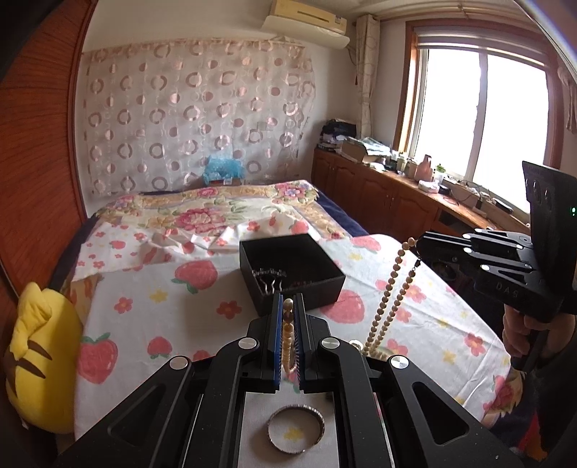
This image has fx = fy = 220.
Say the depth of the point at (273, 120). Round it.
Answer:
About 190 cm.
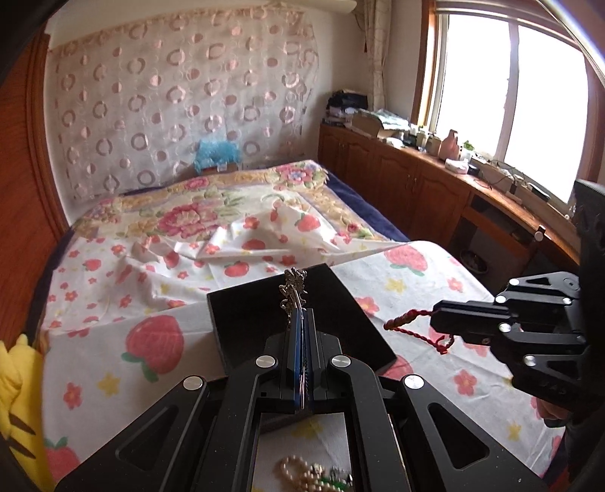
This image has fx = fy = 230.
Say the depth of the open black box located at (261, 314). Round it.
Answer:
About 23 cm.
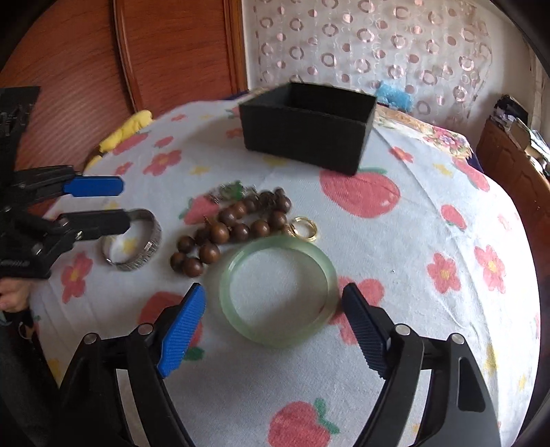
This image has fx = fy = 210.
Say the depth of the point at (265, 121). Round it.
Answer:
About 19 cm.
